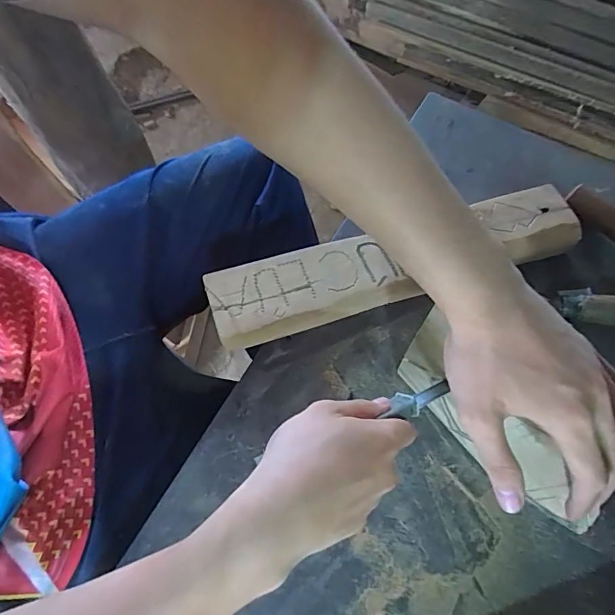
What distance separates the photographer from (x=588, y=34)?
1.06 meters

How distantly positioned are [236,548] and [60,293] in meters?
0.32

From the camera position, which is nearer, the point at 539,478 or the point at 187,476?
the point at 539,478

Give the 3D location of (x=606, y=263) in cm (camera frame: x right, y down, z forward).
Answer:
(33.2, -4.8, 48.7)

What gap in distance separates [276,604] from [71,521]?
0.19 metres

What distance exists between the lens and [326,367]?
0.42 m

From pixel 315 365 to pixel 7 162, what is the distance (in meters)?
0.70

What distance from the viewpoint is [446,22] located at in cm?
117.6

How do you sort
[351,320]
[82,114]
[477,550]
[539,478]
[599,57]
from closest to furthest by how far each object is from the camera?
[539,478], [477,550], [351,320], [82,114], [599,57]

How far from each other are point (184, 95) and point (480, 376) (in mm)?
1509

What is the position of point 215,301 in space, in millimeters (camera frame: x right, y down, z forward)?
(-86, -6, 412)

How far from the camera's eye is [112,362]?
434 mm

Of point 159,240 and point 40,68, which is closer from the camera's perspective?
point 159,240

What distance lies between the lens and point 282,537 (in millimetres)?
234

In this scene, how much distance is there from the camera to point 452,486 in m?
0.38

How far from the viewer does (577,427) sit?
24.5 centimetres

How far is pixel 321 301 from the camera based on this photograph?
0.42 metres

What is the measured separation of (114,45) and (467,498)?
5.814ft

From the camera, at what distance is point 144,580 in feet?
0.75

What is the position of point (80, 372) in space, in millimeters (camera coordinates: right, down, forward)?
(-213, 61, 413)

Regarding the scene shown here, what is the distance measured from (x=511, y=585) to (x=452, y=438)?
0.12 m

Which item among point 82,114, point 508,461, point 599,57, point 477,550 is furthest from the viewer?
point 599,57
